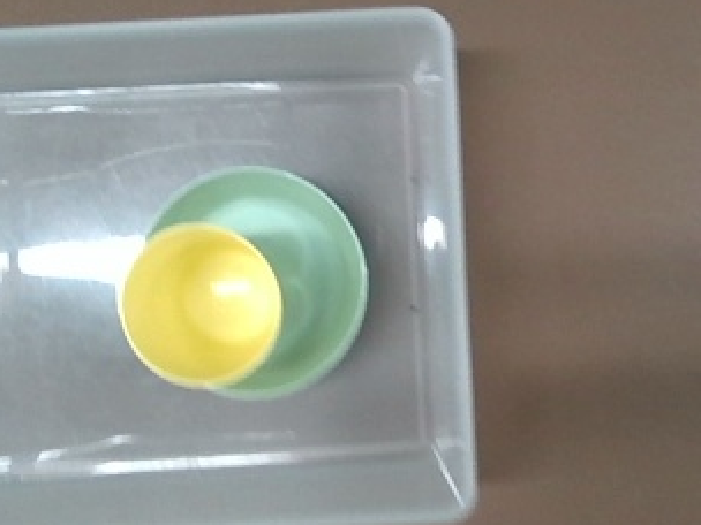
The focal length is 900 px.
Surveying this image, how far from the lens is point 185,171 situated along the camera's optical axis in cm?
51.7

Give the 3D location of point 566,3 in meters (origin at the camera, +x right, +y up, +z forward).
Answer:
(0.126, 0.151, 0.515)

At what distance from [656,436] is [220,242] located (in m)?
0.279

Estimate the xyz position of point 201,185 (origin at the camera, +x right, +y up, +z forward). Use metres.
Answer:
(-0.077, 0.040, 0.473)

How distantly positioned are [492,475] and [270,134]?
23.5 centimetres

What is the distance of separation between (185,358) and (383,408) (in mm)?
135

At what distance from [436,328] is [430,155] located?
9.6cm

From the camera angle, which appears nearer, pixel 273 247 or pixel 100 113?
pixel 273 247

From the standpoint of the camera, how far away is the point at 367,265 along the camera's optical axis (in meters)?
0.517

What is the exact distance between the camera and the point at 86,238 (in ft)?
1.699

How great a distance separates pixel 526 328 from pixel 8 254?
300mm

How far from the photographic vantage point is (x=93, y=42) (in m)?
0.432

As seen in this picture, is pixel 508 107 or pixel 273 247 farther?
pixel 508 107

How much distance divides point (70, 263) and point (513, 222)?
255 mm

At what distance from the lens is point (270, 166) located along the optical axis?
0.517 meters

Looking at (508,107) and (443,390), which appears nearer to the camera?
(443,390)

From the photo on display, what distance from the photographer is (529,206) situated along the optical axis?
515 mm

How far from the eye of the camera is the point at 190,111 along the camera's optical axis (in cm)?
51.6

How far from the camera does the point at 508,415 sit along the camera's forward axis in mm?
516

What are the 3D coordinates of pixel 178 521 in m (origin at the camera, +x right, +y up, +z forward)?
(-0.081, -0.123, 0.426)

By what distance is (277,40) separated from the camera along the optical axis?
0.444 m
